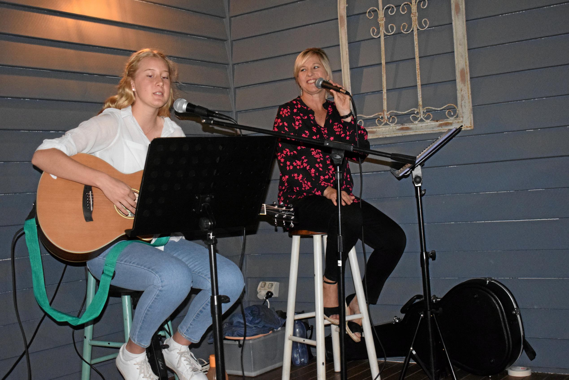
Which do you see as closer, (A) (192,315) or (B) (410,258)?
(A) (192,315)

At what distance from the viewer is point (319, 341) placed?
7.47ft

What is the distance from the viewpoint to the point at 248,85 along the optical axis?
3.17 metres

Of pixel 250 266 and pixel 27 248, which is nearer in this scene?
pixel 27 248

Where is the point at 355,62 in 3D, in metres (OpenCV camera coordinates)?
(0.39, -0.71, 2.84)

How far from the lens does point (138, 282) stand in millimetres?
1937

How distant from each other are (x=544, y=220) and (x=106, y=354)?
87.9 inches

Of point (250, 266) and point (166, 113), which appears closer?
point (166, 113)

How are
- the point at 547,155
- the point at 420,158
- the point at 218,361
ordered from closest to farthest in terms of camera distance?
the point at 218,361
the point at 420,158
the point at 547,155

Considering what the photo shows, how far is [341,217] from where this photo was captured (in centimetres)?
197

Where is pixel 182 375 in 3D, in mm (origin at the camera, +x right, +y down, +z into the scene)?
(-398, 722, 1986)

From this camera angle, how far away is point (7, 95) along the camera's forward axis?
2230 millimetres

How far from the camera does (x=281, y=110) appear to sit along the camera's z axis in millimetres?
2686

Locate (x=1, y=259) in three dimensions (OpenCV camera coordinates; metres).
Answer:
(-1.22, 0.30, 2.19)

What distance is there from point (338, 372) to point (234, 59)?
1.94m

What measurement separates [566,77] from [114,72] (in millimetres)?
2207

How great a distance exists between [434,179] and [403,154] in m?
0.72

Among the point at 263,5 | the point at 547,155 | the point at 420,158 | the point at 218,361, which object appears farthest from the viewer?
the point at 263,5

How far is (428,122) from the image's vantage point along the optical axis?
265 cm

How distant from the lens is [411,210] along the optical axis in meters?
2.73

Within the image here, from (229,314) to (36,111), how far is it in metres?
1.52

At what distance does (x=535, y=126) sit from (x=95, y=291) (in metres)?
2.23

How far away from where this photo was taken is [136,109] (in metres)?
2.29
